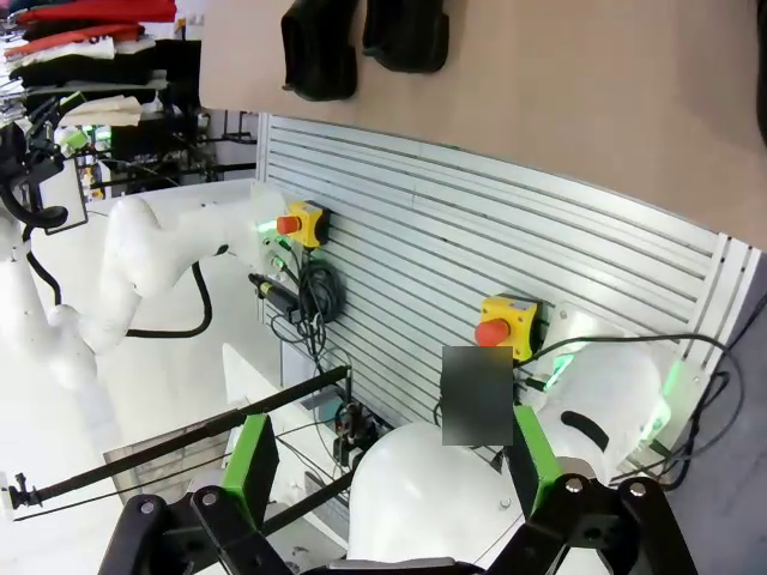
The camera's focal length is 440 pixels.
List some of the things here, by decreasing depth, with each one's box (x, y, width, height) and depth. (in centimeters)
1. black garment: [11, 50, 141, 39]; 150.4 cm
2. red garment: [5, 24, 138, 34]; 139.2 cm
3. black shoe: [282, 0, 75, 101]; 50.6 cm
4. black shoe: [363, 0, 86, 73]; 40.0 cm

